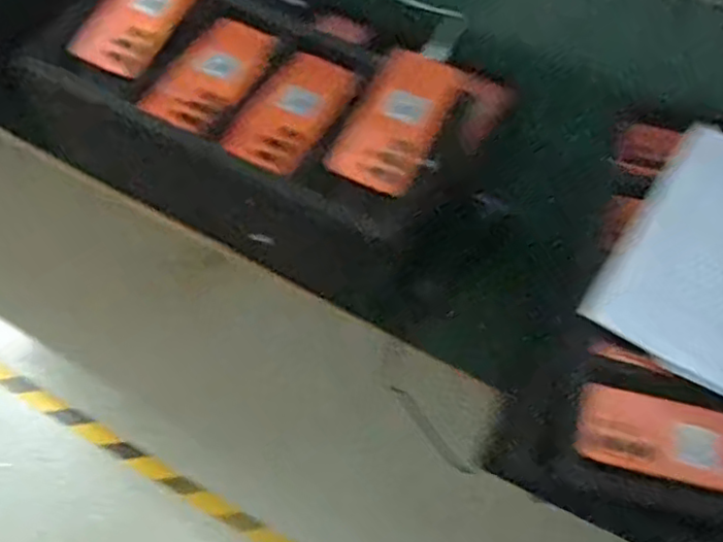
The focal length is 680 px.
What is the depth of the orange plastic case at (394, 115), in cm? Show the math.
Endpoints: (434, 59), (362, 186)
True span ~ 16.3 cm
Span in pixels = sqrt((434 - 362)**2 + (186 - 59)**2) = 146 px
Depth = focal length * true span / span in pixels = 680 * 16.3 / 146 = 75.9 cm
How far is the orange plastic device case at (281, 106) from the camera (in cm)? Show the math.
Endpoints: (331, 62), (248, 162)
True span ~ 15.1 cm
Span in pixels = sqrt((331 - 248)**2 + (162 - 62)**2) = 130 px
Depth = focal length * true span / span in pixels = 680 * 15.1 / 130 = 79.0 cm
